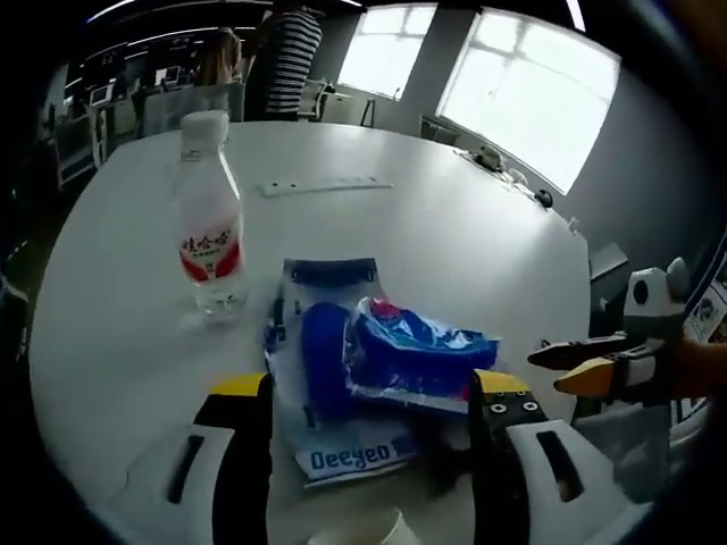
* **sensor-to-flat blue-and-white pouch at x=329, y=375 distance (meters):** 0.176
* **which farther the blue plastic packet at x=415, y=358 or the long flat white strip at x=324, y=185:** long flat white strip
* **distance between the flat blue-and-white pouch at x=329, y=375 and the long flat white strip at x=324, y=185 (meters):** 0.360
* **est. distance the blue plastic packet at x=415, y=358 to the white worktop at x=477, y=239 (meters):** 0.375
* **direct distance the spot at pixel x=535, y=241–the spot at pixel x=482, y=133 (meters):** 2.106
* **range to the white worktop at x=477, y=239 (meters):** 0.470
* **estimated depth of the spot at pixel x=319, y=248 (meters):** 0.305
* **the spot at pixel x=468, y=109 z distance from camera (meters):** 2.074
